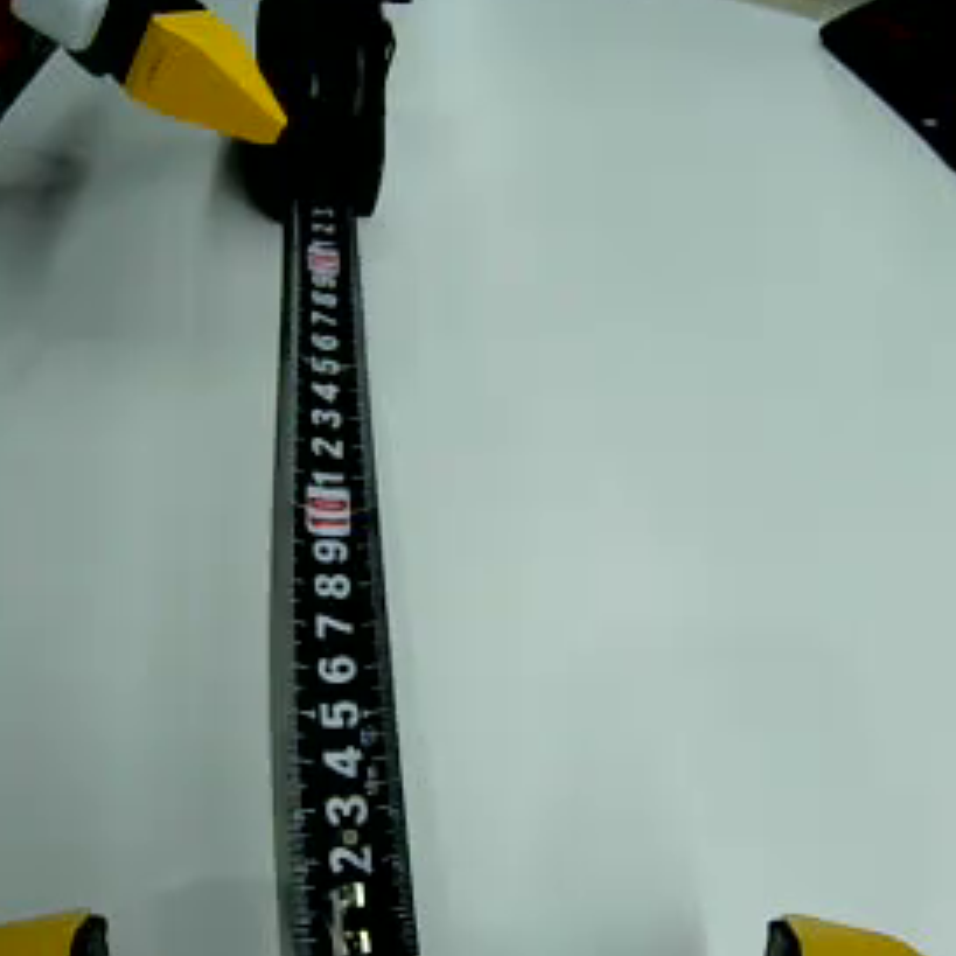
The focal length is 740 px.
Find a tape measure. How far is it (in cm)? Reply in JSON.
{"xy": [344, 859], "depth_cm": 13.4}
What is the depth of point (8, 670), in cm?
16.1
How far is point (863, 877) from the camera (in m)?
0.15
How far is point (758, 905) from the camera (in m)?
0.15
